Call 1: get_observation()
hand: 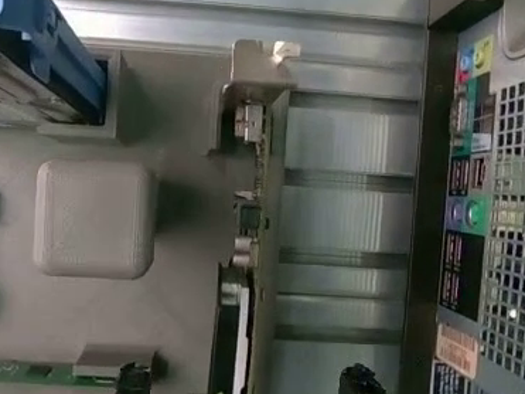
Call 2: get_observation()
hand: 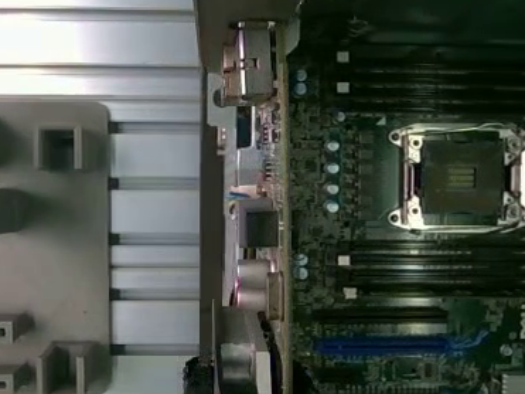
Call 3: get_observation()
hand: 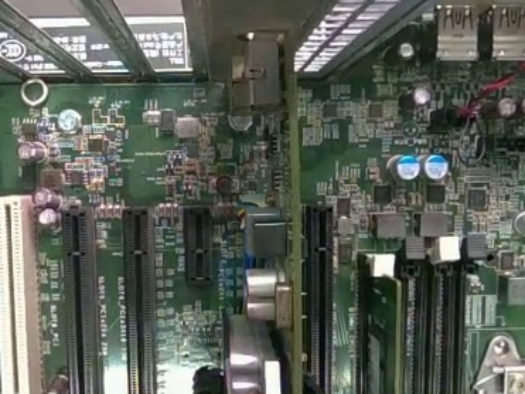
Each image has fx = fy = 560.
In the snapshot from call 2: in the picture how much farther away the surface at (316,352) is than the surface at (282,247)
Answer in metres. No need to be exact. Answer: 0.26 meters
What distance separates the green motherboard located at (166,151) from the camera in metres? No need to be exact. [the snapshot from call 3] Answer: 0.19 meters
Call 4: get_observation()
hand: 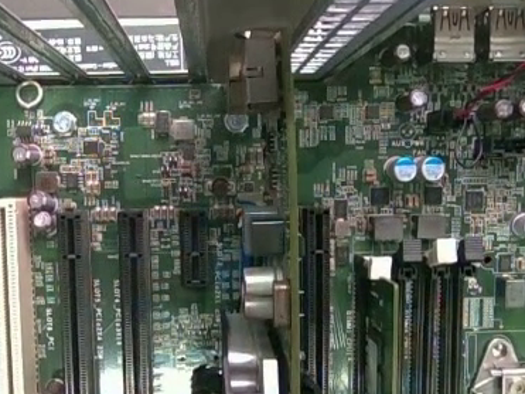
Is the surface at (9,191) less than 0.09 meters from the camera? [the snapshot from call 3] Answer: no
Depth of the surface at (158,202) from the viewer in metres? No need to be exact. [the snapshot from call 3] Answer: 0.19 meters
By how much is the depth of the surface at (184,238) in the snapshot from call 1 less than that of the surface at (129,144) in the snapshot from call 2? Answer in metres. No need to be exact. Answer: 0.12 meters
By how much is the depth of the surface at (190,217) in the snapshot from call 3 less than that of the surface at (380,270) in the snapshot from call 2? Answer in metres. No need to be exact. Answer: 0.20 meters
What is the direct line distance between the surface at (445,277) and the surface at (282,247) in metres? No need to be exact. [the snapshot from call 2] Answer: 0.29 meters
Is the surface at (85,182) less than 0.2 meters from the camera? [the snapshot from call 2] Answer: no
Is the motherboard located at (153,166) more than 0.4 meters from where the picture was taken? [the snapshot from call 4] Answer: no
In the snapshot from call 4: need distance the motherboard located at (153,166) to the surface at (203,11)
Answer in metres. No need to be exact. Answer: 0.08 meters
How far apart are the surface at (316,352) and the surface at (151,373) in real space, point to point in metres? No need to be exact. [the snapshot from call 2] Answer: 0.12 meters
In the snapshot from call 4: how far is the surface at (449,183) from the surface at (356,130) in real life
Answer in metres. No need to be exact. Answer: 0.04 meters
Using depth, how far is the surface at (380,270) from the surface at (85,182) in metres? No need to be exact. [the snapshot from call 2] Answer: 0.21 meters
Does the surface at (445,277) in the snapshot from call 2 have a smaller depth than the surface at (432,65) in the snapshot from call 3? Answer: no
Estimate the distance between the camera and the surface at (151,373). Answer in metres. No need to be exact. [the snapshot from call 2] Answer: 0.39 meters
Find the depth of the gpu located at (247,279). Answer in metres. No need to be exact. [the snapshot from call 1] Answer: 0.21 meters
